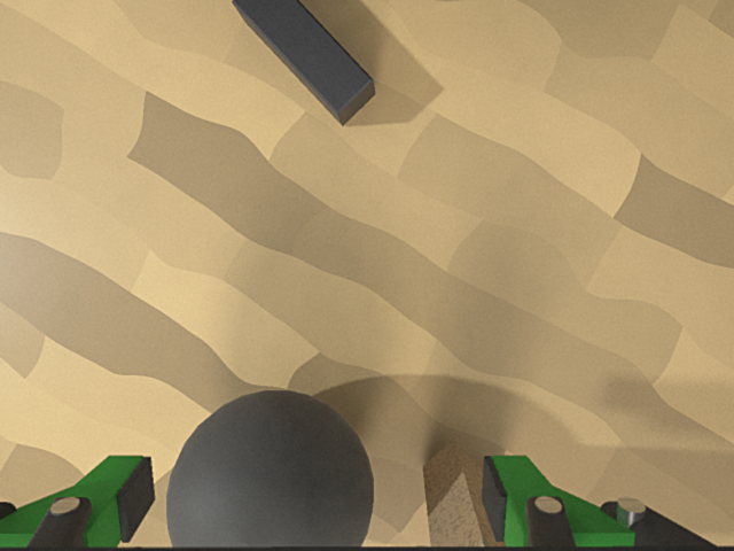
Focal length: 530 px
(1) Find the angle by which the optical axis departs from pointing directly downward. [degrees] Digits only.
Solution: 4
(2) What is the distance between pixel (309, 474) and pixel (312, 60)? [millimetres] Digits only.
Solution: 136
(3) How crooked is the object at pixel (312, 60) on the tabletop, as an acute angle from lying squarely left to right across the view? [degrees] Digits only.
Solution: 47
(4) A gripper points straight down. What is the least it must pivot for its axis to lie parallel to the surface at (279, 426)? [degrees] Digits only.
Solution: 28
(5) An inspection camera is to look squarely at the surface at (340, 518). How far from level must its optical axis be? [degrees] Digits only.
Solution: 40
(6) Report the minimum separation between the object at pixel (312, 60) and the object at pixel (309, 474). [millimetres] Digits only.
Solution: 97
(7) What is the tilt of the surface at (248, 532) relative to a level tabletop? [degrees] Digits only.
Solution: 9
